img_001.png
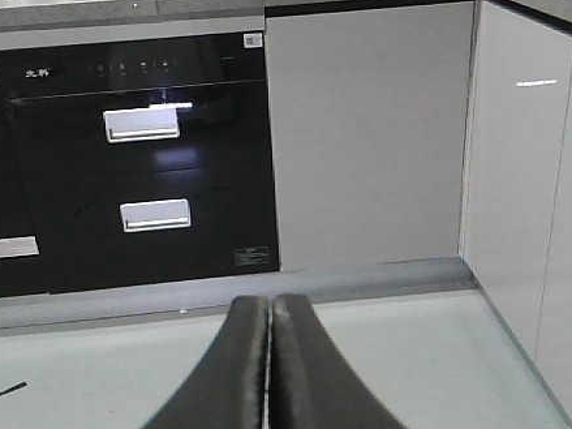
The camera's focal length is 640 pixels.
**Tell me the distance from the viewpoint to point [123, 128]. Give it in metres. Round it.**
1.5

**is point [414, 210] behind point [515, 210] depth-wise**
yes

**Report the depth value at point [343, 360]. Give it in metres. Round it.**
0.1

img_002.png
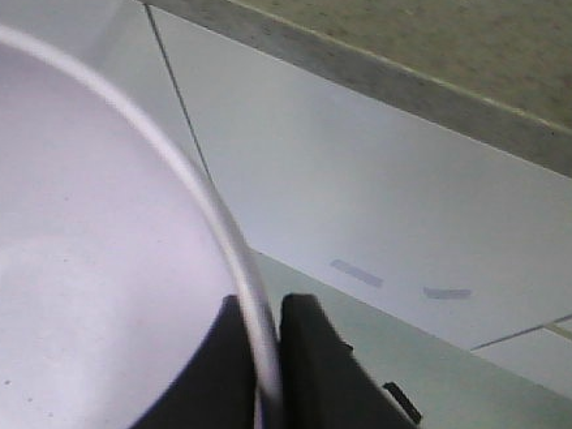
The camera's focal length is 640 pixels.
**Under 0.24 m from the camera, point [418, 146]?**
no

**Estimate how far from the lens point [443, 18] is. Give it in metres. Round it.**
0.3

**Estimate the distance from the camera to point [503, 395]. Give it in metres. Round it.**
1.0

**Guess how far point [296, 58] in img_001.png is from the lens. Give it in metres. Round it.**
1.4

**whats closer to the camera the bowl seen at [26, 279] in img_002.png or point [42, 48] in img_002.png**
point [42, 48] in img_002.png

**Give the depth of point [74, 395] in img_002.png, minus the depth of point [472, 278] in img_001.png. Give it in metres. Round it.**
-1.6

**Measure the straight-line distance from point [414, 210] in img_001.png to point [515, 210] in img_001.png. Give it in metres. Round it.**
0.3

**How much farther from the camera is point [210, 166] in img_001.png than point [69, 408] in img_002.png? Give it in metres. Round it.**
1.4

